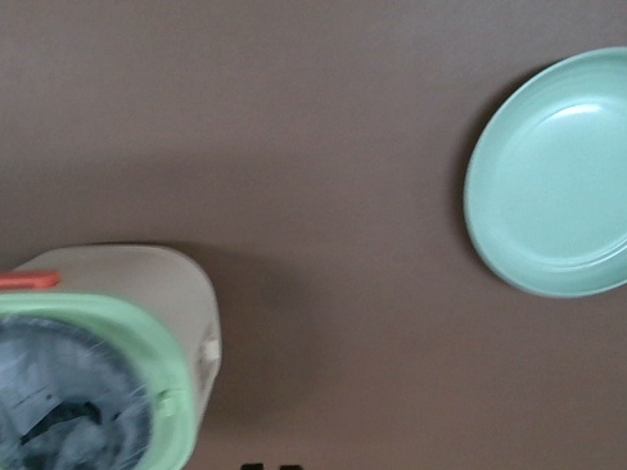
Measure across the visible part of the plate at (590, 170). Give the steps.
Actual span ≈ 20.0 cm
Opposite edges: (587, 53), (587, 294)
Span in pixels = 294 − 53 = 241 px
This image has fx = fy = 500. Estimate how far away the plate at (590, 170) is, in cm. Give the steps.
Depth = focal length × actual span / span in pixels = 500 × 20.0 / 241 = 41.5 cm
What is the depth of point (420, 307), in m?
0.476
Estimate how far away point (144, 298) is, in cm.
33.9
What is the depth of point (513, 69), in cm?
39.2
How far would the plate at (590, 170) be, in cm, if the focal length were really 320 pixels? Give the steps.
Depth = focal length × actual span / span in pixels = 320 × 20.0 / 241 = 26.6 cm
